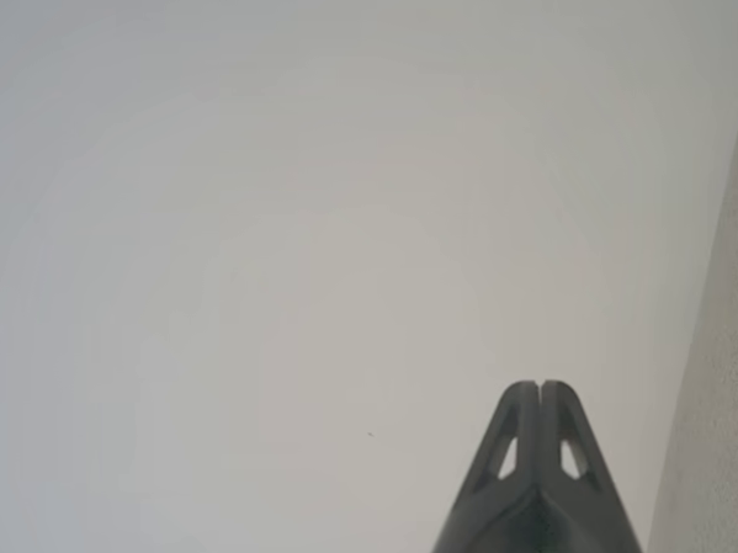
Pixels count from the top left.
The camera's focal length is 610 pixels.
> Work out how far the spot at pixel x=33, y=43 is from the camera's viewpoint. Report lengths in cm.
about 52.8 cm
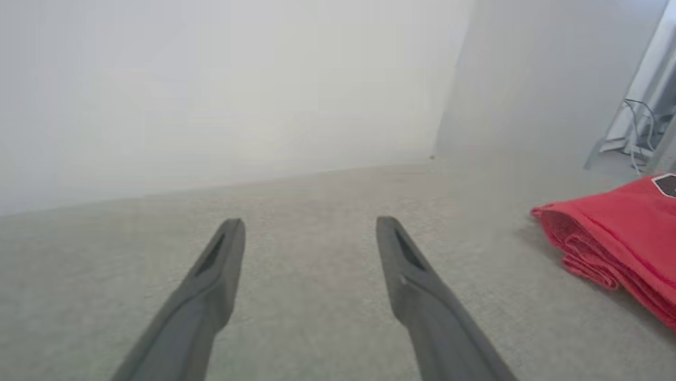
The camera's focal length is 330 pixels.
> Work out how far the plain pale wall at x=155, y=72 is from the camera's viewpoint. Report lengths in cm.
about 38.0 cm
